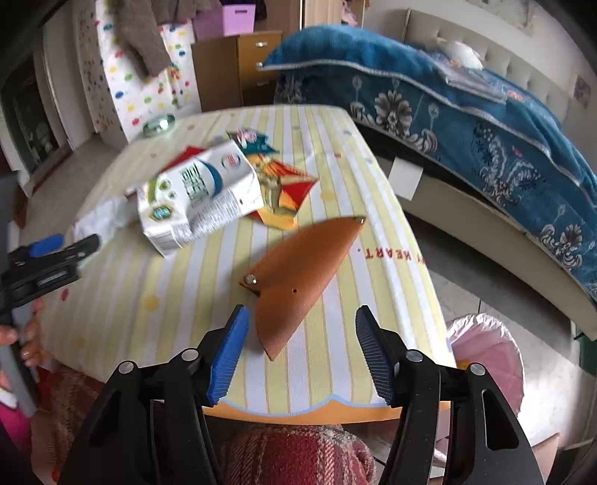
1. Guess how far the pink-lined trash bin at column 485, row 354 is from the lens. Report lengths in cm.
~31.6 cm
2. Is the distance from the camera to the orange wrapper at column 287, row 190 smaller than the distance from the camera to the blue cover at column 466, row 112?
yes
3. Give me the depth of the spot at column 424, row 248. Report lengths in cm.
~70.9 cm
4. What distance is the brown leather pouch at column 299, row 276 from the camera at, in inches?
~6.0 in
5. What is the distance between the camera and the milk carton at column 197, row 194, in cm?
~17.3 cm
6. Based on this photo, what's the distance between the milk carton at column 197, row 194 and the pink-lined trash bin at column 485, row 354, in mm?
~536 mm
